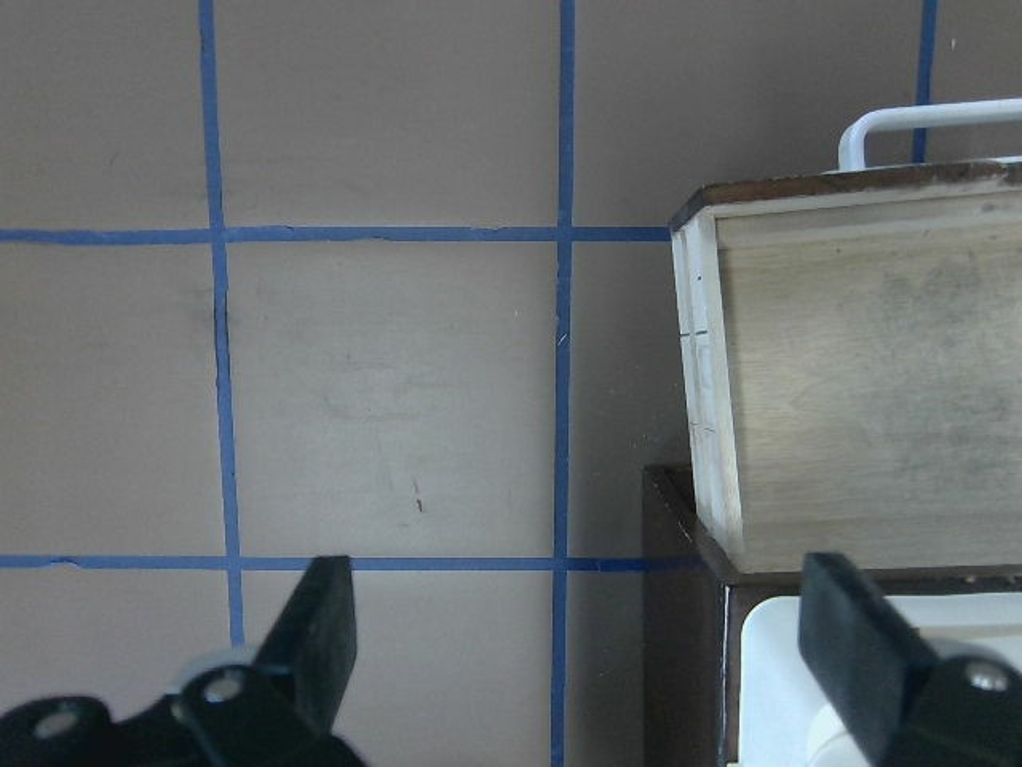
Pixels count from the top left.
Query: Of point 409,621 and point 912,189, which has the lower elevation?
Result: point 409,621
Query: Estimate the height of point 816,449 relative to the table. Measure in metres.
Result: 0.125
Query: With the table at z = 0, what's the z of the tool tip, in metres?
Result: 0.371
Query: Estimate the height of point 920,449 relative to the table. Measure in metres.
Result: 0.125
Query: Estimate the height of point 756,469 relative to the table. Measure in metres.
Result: 0.126
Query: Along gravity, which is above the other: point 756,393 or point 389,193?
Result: point 756,393
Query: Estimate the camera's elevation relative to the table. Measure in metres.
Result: 0.524
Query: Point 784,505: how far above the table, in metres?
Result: 0.128
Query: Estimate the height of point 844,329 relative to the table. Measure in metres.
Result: 0.117
